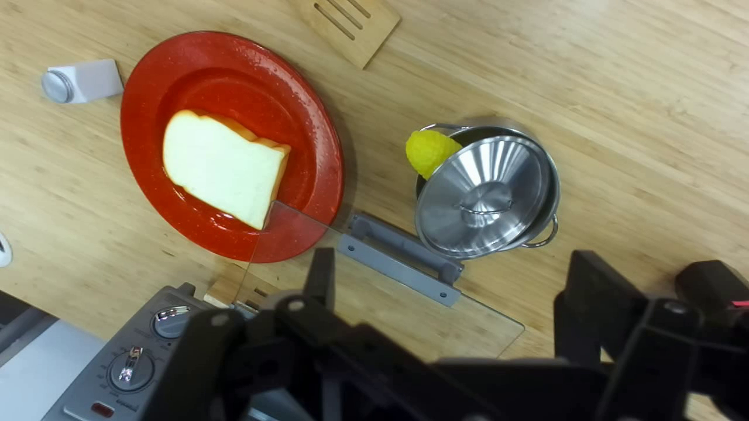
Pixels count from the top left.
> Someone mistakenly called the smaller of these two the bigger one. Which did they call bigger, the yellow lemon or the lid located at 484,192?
The yellow lemon
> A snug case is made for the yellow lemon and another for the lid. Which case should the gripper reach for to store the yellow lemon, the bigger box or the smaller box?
The smaller box
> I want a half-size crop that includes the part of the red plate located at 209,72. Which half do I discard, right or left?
Right
